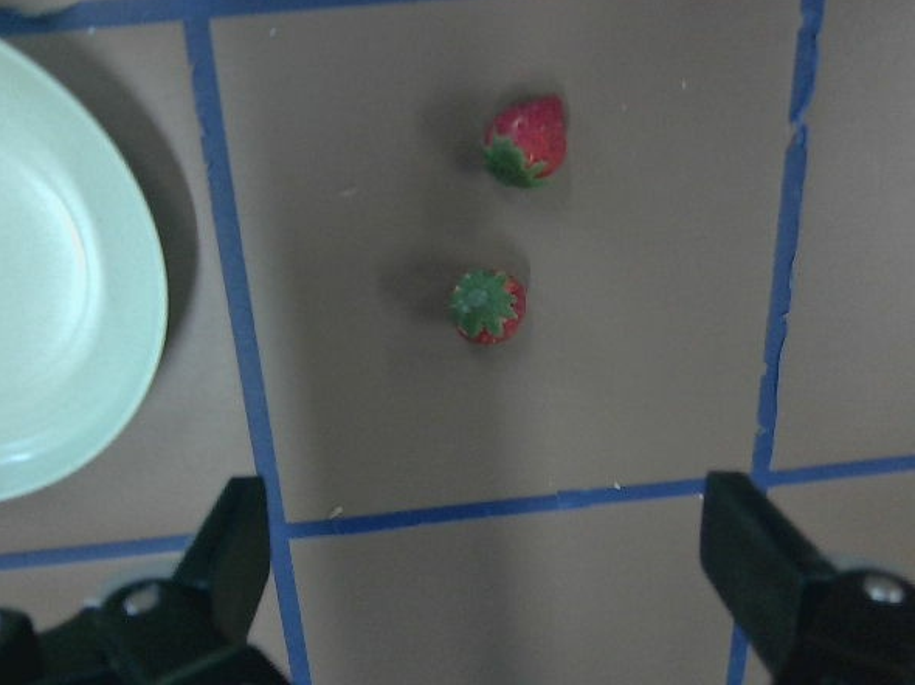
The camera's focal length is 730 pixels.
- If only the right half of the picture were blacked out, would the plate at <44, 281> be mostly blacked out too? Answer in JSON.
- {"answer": "no"}
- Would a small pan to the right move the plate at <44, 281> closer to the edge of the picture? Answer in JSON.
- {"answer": "yes"}
